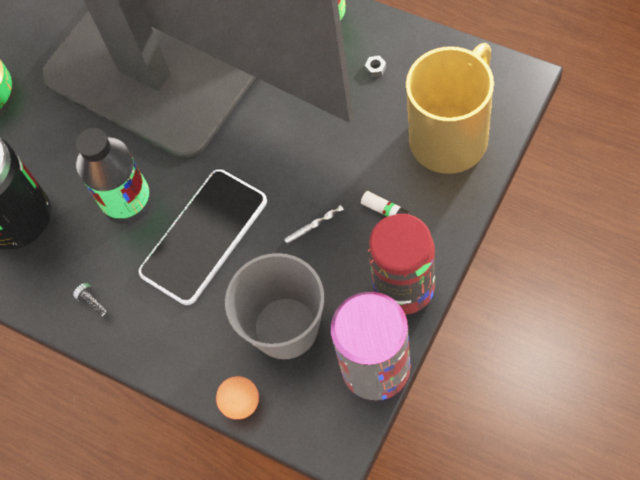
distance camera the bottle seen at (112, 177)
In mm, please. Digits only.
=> 1025
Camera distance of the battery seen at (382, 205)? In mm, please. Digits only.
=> 1073
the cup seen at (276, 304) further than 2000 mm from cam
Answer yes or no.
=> no
